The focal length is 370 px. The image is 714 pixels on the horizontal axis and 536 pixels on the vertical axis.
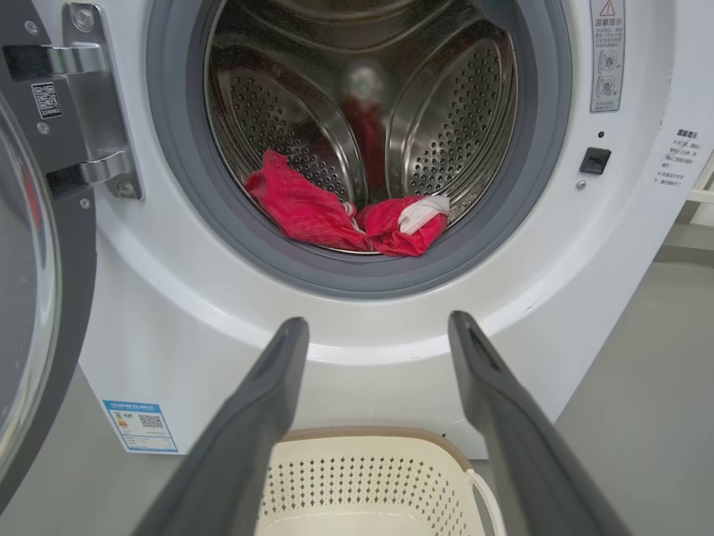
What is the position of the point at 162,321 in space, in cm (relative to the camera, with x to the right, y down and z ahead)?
(-18.8, 5.2, 36.8)

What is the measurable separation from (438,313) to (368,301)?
0.252 ft

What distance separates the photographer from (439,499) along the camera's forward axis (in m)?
0.432

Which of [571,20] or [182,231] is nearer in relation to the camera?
[571,20]

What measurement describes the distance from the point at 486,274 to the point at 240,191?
257 mm

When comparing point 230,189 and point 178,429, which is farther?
point 178,429

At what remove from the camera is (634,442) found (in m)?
0.567

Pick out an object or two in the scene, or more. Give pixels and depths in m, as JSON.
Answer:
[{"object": "perforated steel drum", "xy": [434, 112], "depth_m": 0.580}]

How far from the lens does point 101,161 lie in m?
0.276

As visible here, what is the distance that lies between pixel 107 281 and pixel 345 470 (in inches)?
13.23

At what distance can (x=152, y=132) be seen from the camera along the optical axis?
293mm

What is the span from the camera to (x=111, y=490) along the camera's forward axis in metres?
0.481

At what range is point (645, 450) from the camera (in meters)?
0.554

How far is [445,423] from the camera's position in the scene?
46.6cm

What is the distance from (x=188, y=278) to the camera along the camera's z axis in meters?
0.361

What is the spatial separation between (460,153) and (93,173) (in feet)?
1.687

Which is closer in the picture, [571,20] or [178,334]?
[571,20]

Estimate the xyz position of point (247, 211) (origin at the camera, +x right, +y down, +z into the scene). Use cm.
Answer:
(-10.4, -5.3, 35.4)
